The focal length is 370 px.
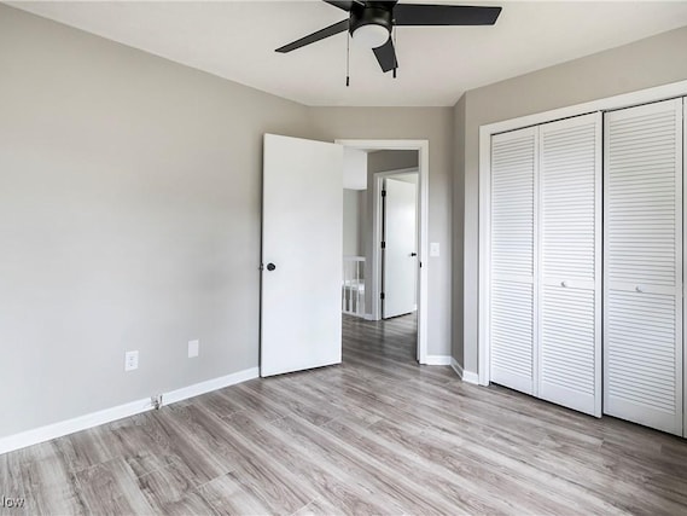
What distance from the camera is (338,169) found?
3256 millimetres

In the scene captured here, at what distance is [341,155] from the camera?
3238mm

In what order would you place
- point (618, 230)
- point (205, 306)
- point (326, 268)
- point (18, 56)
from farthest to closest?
1. point (326, 268)
2. point (205, 306)
3. point (618, 230)
4. point (18, 56)

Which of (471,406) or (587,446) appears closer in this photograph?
(587,446)

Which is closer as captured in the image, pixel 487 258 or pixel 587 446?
pixel 587 446

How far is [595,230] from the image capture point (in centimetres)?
233

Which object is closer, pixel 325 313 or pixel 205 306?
pixel 205 306

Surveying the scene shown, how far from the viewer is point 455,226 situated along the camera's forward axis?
3.21 meters

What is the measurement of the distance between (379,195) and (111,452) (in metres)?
4.13

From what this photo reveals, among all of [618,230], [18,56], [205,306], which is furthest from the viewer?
[205,306]

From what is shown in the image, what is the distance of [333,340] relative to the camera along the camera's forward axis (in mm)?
3301

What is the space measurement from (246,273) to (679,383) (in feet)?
9.42

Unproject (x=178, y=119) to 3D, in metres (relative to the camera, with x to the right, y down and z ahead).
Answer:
(-1.14, -0.95, 2.52)

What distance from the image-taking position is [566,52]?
7.63 ft

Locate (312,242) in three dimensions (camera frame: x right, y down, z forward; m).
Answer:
(-0.27, -0.14, 3.16)

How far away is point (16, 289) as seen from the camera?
192 cm

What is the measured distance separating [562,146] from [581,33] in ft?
2.15

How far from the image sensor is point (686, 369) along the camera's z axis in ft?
6.77

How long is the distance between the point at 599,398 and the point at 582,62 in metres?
2.16

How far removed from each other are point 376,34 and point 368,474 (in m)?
1.99

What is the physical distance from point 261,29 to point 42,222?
5.33ft

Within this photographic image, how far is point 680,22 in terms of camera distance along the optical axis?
2005 mm

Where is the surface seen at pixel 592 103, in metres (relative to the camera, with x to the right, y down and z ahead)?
(1.58, -0.98, 2.33)
